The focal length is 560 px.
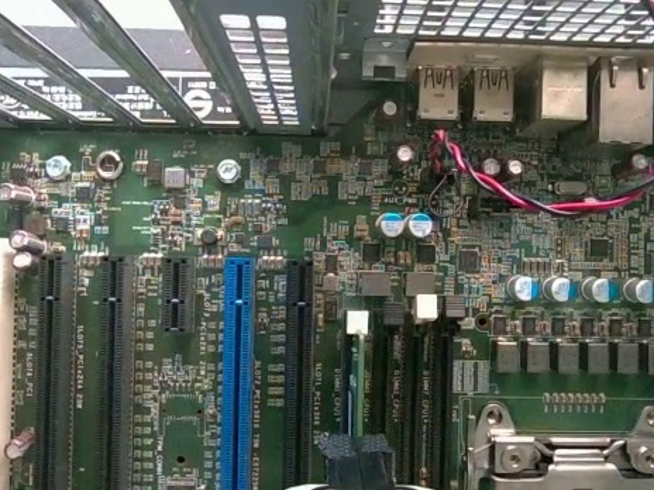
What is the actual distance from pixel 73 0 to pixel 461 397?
16.3cm

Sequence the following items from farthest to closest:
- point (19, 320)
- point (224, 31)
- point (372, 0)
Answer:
1. point (19, 320)
2. point (372, 0)
3. point (224, 31)

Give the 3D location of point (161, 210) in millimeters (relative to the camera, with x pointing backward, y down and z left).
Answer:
(-191, -12, 57)

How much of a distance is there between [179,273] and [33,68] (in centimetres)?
7.6

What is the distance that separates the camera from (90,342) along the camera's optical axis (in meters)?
0.19

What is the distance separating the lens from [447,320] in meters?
0.18

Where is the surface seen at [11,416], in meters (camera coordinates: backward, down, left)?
(-0.187, 0.058, 0.107)

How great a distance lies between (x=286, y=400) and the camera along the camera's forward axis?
0.19 meters

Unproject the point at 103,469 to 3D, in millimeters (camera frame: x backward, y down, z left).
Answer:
(-184, 75, 75)

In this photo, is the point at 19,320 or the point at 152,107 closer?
the point at 152,107

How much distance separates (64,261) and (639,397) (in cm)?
20.3

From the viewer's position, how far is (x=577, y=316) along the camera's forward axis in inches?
7.60

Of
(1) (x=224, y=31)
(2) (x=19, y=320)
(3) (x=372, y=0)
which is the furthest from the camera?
(2) (x=19, y=320)

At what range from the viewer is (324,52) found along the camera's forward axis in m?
0.12

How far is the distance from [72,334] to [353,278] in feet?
0.32

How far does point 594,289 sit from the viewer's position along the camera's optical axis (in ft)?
0.61

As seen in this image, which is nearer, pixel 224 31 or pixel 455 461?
pixel 224 31

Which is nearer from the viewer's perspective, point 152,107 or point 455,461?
point 152,107

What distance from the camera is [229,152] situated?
19.3 cm

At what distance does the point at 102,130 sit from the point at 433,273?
12.4cm

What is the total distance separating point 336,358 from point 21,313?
109 millimetres

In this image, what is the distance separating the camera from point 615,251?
0.638 feet

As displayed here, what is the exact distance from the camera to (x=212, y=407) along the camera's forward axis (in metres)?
0.19
